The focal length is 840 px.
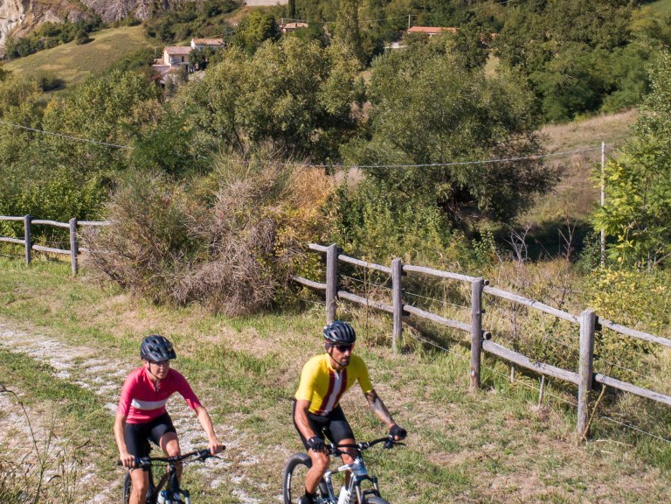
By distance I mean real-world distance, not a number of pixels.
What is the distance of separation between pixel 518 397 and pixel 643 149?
21.3 metres

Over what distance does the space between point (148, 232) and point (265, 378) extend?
164 inches

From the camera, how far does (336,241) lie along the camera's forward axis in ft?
42.4

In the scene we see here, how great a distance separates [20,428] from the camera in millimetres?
7614

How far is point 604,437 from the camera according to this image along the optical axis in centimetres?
755

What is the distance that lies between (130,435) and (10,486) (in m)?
1.12

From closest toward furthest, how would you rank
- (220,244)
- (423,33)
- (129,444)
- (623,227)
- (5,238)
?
(129,444) → (220,244) → (5,238) → (623,227) → (423,33)

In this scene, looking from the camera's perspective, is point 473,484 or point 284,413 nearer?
point 473,484

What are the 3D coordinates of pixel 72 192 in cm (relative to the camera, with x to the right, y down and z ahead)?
(-633, -141, 1959)

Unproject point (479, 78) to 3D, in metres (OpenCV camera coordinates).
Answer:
(6.02, -7.52, 37.07)

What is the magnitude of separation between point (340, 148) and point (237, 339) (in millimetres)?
27782

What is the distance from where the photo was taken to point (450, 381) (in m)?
9.02

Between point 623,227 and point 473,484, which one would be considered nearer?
point 473,484

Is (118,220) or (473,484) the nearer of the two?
(473,484)

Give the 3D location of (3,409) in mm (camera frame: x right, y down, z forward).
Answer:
(-3248, 1538, 7997)

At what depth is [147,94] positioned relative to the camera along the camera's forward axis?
57.4 m

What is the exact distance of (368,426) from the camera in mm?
7728

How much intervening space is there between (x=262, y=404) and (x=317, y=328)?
2632 mm

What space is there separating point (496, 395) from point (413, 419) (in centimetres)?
100

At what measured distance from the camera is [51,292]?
47.4 feet

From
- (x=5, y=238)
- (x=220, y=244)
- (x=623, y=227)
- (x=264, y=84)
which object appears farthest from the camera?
(x=264, y=84)

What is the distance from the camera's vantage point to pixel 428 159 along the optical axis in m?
34.9

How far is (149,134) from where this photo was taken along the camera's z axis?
24182mm
